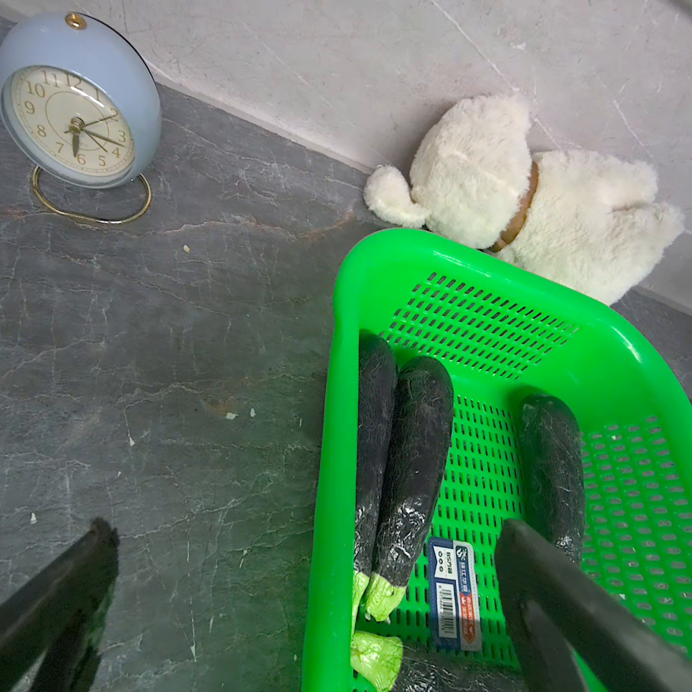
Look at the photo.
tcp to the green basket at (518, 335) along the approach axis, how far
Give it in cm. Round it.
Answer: 20 cm
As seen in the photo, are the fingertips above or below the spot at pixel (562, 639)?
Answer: above
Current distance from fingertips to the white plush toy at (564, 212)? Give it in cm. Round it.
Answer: 37 cm
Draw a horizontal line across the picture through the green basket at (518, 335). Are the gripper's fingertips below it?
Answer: yes
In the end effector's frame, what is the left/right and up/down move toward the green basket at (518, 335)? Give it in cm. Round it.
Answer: 16 cm to the right, 5 cm down
